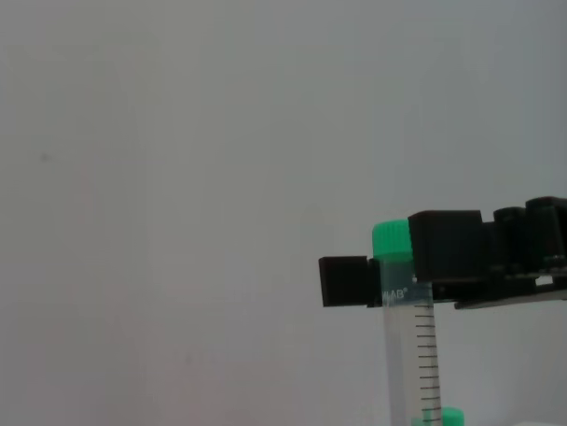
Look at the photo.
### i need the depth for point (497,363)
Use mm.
About 526 millimeters from the camera.

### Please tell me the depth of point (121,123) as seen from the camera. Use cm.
About 39.8 centimeters from the camera.

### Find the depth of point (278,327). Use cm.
Roughly 43.1 centimeters.

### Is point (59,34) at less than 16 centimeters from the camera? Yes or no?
No.

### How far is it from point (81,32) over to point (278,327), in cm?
Best guess: 25.3 centimeters.

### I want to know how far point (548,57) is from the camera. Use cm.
Roughly 58.4 centimeters from the viewpoint.

